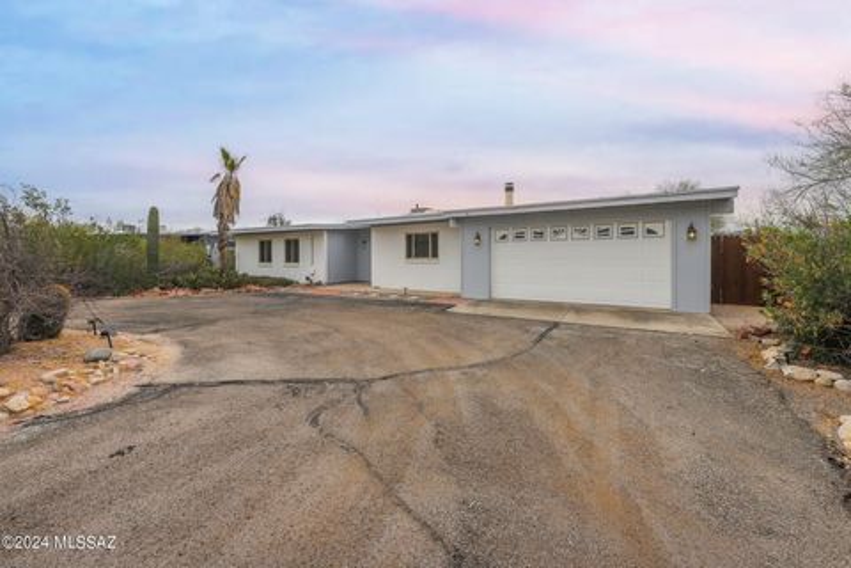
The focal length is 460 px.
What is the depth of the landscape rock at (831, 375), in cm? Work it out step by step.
Opposite edges: (815, 379), (843, 378)
Physical size ≈ 35.3 cm
Apparent size = √((843 − 815)² + (379 − 378)²) = 28 px
Depth = focal length × physical size / apparent size = 460 × 35.3 / 28 = 579.9 cm
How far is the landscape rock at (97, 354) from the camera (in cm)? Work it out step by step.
Opposite edges: (84, 356), (112, 353)
Physical size ≈ 38.9 cm
Apparent size = √((112 − 84)² + (356 − 353)²) = 28 px
Depth = focal length × physical size / apparent size = 460 × 38.9 / 28 = 639.1 cm
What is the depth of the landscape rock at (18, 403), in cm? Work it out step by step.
Opposite edges: (3, 404), (30, 404)
Physical size ≈ 27.5 cm
Apparent size = 30 − 3 = 27 px
Depth = focal length × physical size / apparent size = 460 × 27.5 / 27 = 468.5 cm
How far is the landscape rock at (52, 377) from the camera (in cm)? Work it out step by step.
Opposite edges: (40, 380), (69, 371)
Physical size ≈ 36.2 cm
Apparent size = √((69 − 40)² + (380 − 371)²) = 30 px
Depth = focal length × physical size / apparent size = 460 × 36.2 / 30 = 555.1 cm
